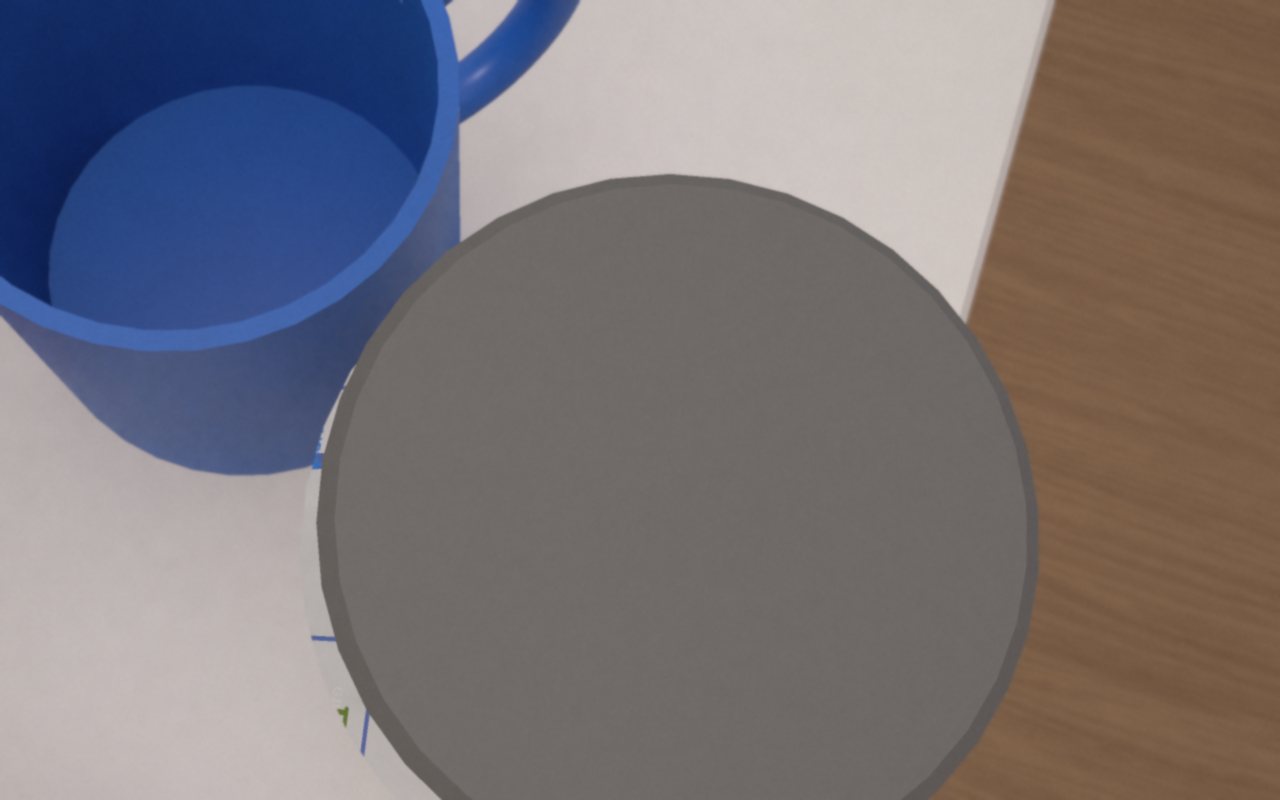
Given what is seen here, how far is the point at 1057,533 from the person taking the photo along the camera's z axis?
3.598 ft

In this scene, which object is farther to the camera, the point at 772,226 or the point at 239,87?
the point at 239,87

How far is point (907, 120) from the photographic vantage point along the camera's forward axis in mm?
343

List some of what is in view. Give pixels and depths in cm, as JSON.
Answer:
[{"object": "jar", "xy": [669, 512], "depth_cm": 17.2}]

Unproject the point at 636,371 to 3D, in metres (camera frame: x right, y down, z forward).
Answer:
(0.000, -0.003, 0.175)

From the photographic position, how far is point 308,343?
9.50 inches

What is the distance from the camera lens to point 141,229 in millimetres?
316

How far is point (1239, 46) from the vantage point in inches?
47.23

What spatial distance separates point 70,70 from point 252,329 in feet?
0.293

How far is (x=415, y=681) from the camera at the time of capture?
0.165m

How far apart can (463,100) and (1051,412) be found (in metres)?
0.869

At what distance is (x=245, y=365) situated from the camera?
0.787 feet

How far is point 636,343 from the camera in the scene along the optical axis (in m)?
0.176

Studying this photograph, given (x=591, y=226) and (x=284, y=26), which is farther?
(x=284, y=26)

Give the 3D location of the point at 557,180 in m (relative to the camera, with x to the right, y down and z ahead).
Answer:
(-0.017, -0.044, 0.332)

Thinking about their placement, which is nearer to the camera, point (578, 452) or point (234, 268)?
point (578, 452)

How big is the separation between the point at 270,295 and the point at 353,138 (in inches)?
1.41

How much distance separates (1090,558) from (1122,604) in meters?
0.036
